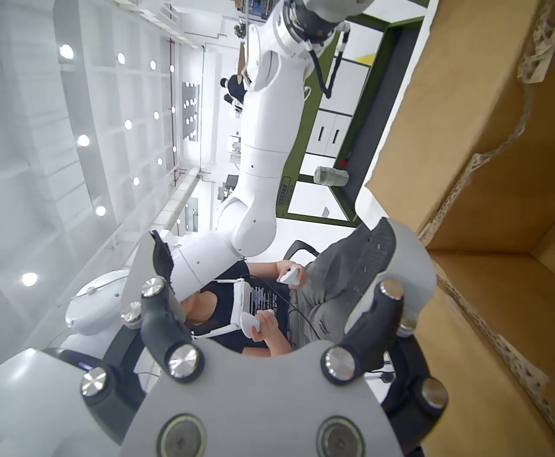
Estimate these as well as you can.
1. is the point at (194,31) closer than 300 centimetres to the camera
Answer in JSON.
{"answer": false}
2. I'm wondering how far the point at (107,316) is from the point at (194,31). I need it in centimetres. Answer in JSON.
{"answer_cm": 745}
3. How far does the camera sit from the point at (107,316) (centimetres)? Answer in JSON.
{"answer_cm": 29}
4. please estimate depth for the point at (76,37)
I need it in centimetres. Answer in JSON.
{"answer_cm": 342}
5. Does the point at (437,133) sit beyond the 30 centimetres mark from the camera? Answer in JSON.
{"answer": false}
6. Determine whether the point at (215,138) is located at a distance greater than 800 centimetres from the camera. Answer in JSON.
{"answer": false}
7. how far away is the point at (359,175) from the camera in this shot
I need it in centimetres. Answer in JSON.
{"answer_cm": 87}
